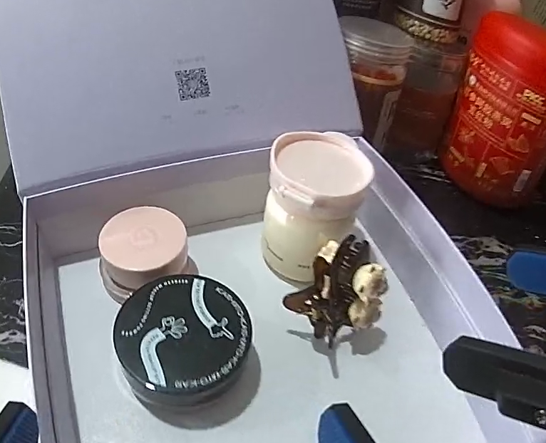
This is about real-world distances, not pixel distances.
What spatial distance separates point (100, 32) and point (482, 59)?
279 mm

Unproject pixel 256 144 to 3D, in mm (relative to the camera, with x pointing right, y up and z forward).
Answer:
(-9, 48, 270)

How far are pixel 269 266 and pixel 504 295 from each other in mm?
181

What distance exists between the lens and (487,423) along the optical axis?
210 mm

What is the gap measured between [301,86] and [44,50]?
0.16m

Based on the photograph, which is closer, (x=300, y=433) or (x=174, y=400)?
(x=174, y=400)

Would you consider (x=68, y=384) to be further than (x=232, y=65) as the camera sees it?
No

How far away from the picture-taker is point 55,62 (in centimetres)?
22.2

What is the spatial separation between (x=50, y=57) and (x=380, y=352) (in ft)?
0.85

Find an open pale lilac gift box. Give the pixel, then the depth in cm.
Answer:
(423, 228), 25.7 cm

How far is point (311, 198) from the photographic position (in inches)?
8.85

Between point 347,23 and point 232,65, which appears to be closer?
point 232,65

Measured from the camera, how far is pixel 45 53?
220mm

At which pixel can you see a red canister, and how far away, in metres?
(512,111), 0.300 metres

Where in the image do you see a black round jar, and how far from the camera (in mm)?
[185, 337], 198 mm

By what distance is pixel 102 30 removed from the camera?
0.23m

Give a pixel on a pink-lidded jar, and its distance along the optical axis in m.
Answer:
(142,244), 0.234 m

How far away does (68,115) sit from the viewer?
0.744ft

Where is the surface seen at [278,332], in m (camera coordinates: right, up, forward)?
(0.004, -0.063, 0.243)

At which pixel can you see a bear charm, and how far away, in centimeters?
(341, 293), 22.0 centimeters

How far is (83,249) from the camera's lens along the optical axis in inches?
10.39

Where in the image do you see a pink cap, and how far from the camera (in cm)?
(312,207), 22.6 cm

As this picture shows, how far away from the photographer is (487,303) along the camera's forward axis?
0.21 m
